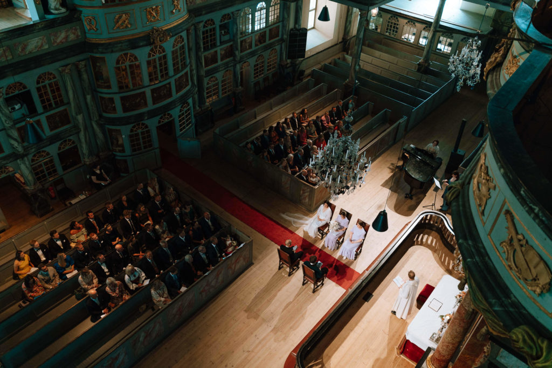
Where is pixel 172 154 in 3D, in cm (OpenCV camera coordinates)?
(-379, -109, 1580)

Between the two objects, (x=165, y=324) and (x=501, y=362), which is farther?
(x=165, y=324)

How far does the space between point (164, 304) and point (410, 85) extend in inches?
593

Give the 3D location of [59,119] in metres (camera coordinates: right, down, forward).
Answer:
(-6.33, -1.89, 12.55)

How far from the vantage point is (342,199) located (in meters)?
14.1

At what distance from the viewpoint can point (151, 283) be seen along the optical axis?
10.1 m

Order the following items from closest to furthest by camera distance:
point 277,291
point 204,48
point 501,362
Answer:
point 501,362
point 277,291
point 204,48

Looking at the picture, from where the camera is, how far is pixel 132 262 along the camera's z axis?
11.2m

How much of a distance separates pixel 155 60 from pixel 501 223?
11.1m

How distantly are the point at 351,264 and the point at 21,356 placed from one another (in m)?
8.14

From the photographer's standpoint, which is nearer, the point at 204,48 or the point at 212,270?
the point at 212,270

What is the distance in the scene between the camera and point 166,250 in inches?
431

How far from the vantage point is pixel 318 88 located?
18906 mm

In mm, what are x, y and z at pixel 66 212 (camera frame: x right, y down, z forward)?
(-5911, 789, 12117)

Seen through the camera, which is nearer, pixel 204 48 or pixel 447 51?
pixel 204 48

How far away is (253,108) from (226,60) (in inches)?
86.9

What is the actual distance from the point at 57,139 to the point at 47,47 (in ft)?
9.29

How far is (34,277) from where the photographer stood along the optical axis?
33.4 feet

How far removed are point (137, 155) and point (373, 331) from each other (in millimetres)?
9185

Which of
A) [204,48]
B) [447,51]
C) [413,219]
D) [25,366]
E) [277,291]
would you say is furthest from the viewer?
[447,51]

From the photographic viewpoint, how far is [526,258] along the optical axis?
405 cm

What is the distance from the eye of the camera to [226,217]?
43.6ft

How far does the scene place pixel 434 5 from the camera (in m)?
23.7
